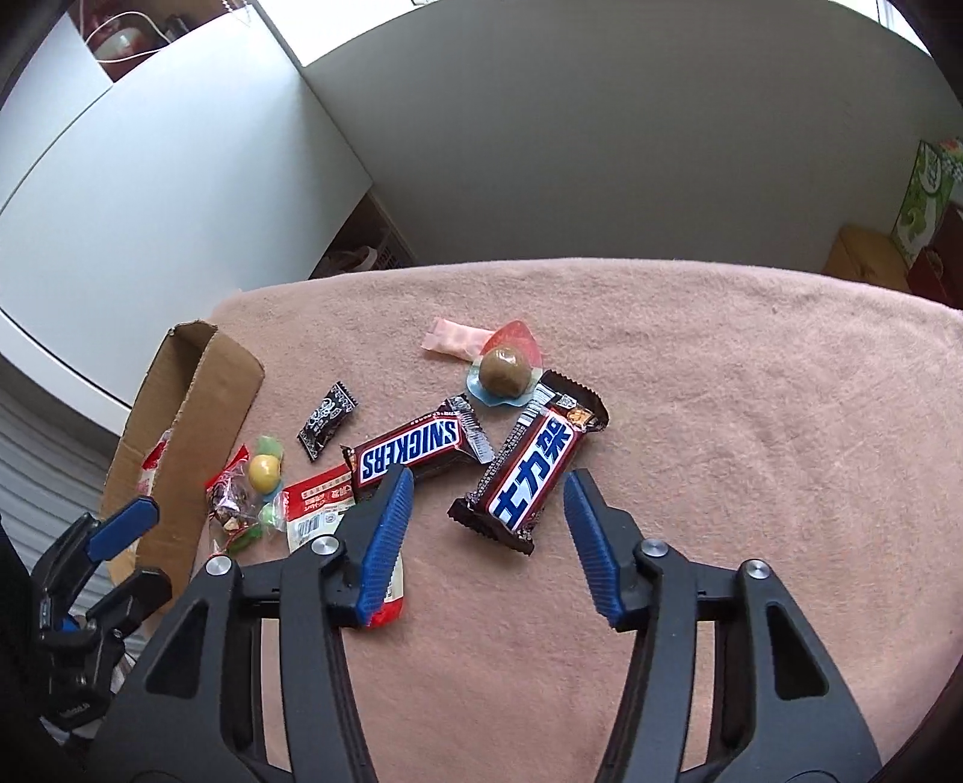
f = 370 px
Operator: gripper aperture needed for the small brown candy near [503, 371]?
Robot: I'd say 0.026 m.
Operator: Which of the red-white packet near [316, 504] and the dark snack near [503, 509] is the camera farther from?
Robot: I think the red-white packet.
Operator: Estimate the distance that separates the red-white packet near [316, 504] and the dark snack near [503, 509].
Robot: It's about 0.121 m.
